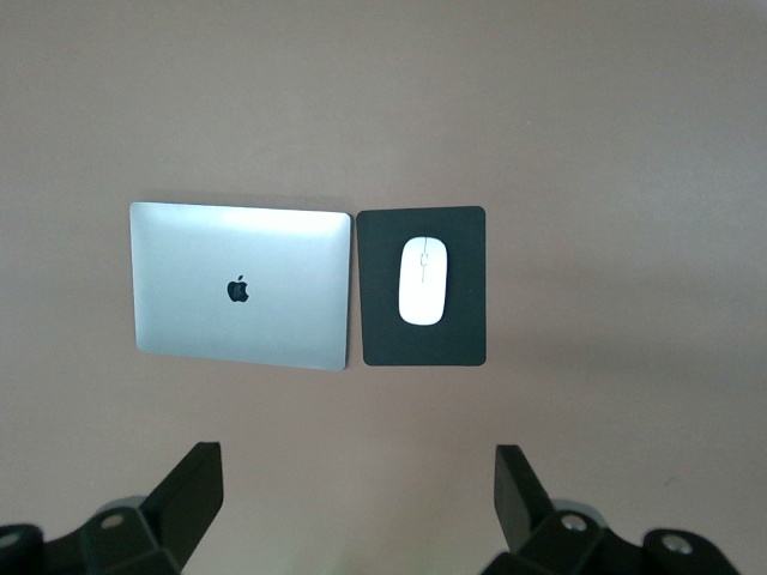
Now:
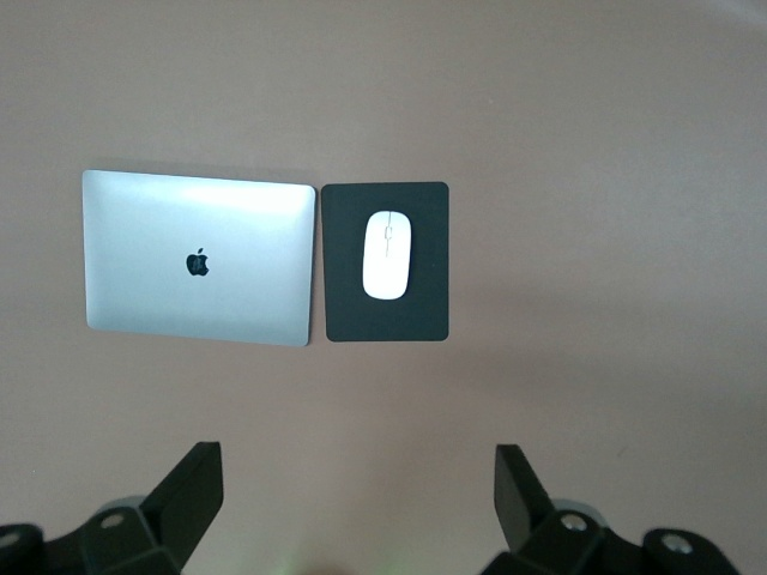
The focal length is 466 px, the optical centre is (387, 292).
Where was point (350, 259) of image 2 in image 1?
[386, 285]
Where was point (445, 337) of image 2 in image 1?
[482, 362]
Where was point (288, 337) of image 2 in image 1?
[326, 361]
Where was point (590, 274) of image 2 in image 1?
[634, 299]
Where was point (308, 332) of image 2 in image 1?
[345, 356]
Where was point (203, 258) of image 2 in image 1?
[243, 285]
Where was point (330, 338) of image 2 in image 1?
[367, 362]
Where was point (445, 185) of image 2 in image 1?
[482, 209]
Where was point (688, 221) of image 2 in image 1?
[744, 242]
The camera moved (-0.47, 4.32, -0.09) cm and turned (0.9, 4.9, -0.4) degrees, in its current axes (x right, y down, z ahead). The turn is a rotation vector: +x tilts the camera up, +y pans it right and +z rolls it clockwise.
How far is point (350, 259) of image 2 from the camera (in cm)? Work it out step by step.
Match in image 1: (386, 285)
Lens distortion: small
With the camera's turn undone = (386, 285) rotated by (-0.9, -4.9, 0.4) degrees = (346, 292)
Parallax in y = 292 − 259 = 33 px
Pixels from centre = 292 − 292 = 0 px
Depth = (focal length × move down − pixels from centre × move ahead) ÷ parallax = (466 × 4.32 − 0 × (-0.09)) ÷ 33 = (2013.12 − 0) ÷ 33 = 2013.12 ÷ 33 = 61.0 cm
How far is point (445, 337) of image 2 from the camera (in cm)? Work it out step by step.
Match in image 1: (482, 362)
Lens distortion: small
With the camera's turn undone = (482, 362) rotated by (-0.9, -4.9, 0.4) degrees = (441, 369)
Parallax in y = 369 − 337 = 32 px
Pixels from centre = 369 − 292 = 77 px
Depth = (focal length × move down − pixels from centre × move ahead) ÷ parallax = (466 × 4.32 − 77 × (-0.09)) ÷ 32 = (2013.12 − (-6.93)) ÷ 32 = 2020.05 ÷ 32 = 63.1 cm
